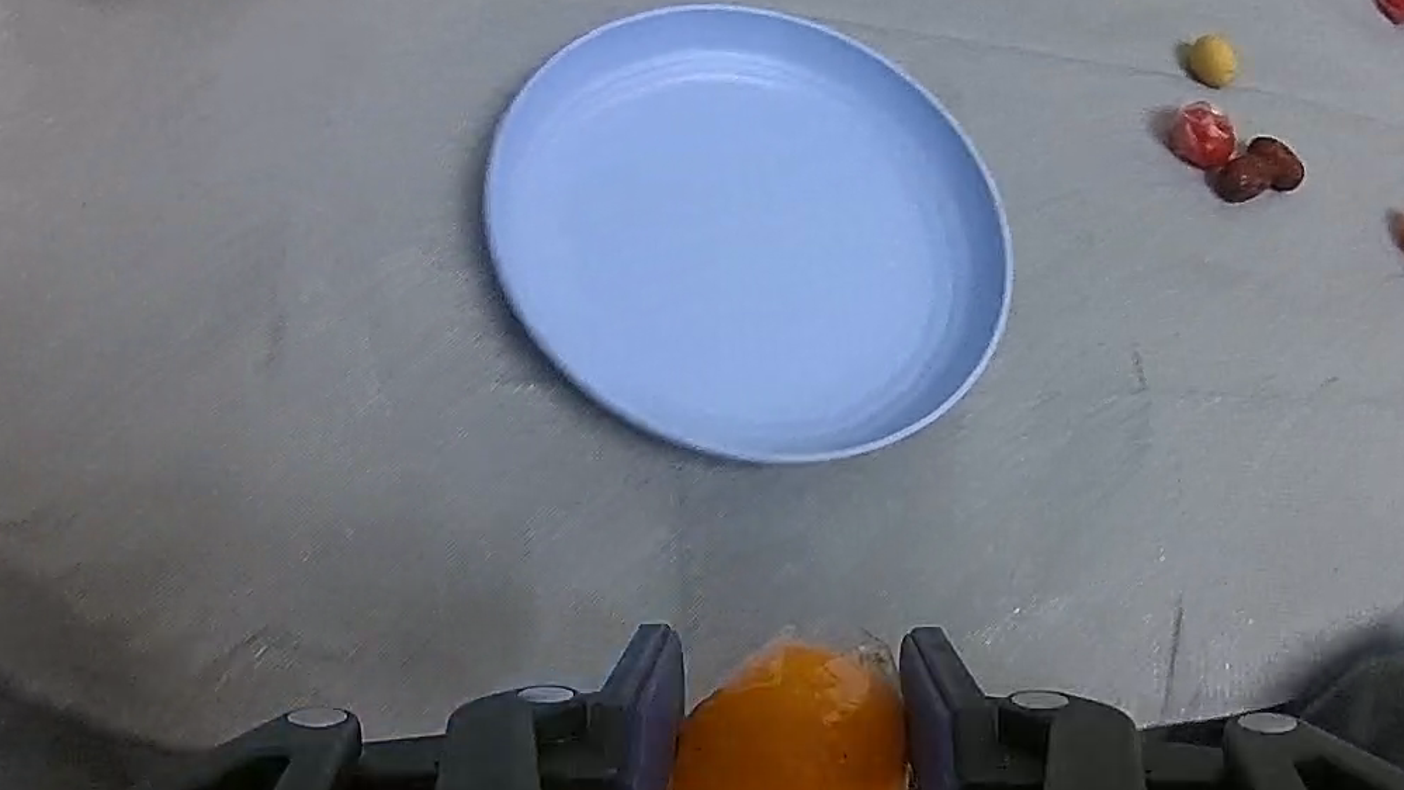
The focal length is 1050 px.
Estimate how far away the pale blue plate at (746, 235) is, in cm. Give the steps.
Physical size ≈ 20.0 cm
Edges: (483, 178), (1011, 291)
Apparent size = √((1011 - 483)² + (291 - 178)²) = 540 px
Depth = focal length · physical size / apparent size = 1050 · 20.0 / 540 = 38.9 cm
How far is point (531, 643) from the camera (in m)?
0.318
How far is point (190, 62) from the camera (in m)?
0.284
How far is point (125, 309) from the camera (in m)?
0.241
